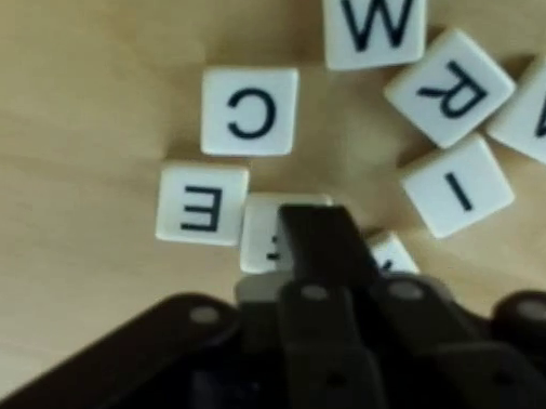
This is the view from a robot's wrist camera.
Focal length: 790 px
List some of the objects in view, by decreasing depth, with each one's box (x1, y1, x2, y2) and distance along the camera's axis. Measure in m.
- white letter tile: [156, 162, 249, 247], 0.169 m
- white letter tile: [401, 134, 515, 238], 0.166 m
- white letter tile: [201, 67, 298, 156], 0.158 m
- white letter tile: [384, 28, 516, 148], 0.155 m

